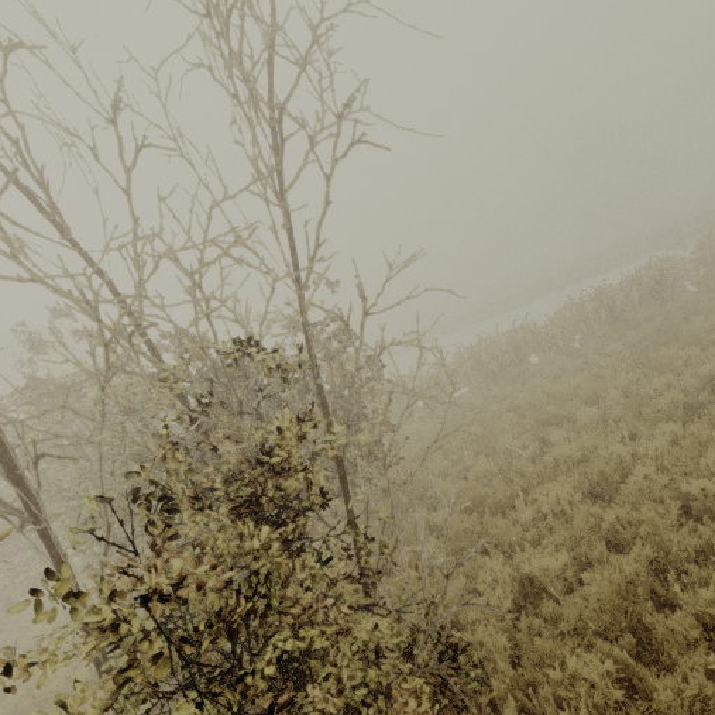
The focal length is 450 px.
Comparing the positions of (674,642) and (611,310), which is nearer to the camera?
(674,642)

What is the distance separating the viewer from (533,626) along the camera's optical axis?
534 cm

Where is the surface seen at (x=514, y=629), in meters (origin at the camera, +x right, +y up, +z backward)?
(1.85, -3.19, -5.28)

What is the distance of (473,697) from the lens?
4.24 metres

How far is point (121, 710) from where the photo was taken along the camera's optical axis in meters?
2.39

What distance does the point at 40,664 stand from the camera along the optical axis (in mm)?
2262

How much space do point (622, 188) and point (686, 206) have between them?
16.1 meters

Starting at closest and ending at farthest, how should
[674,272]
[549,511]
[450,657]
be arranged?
1. [450,657]
2. [549,511]
3. [674,272]

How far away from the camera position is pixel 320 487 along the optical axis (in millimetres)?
3529

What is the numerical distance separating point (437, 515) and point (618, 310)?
1222cm

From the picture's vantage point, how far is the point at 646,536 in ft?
17.6

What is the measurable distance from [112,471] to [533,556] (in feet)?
17.6

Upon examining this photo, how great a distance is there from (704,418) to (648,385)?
196 centimetres

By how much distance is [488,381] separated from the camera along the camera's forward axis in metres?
16.4

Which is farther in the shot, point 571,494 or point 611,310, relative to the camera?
point 611,310

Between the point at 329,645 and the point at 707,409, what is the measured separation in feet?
29.0

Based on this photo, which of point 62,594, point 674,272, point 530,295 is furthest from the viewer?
point 530,295

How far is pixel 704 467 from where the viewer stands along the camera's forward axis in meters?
6.13

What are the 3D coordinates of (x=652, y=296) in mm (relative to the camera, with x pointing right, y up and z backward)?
(10959, 2253, -16053)

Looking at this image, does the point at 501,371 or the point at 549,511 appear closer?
the point at 549,511
